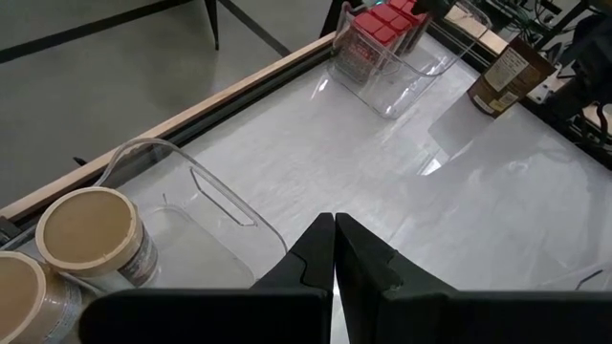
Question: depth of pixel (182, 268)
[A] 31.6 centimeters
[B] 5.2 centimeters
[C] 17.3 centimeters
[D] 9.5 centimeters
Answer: [A] 31.6 centimeters

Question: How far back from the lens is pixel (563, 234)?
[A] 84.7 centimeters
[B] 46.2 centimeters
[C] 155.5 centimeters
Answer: [B] 46.2 centimeters

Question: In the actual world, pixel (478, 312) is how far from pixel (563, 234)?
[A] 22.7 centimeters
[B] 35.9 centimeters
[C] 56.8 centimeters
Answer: [C] 56.8 centimeters

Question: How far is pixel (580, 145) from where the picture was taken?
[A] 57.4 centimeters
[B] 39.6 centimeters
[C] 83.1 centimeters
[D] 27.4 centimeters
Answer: [A] 57.4 centimeters

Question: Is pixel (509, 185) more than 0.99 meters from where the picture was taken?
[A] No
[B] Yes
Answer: [A] No

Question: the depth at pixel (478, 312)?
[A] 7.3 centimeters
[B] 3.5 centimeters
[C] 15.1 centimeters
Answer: [B] 3.5 centimeters

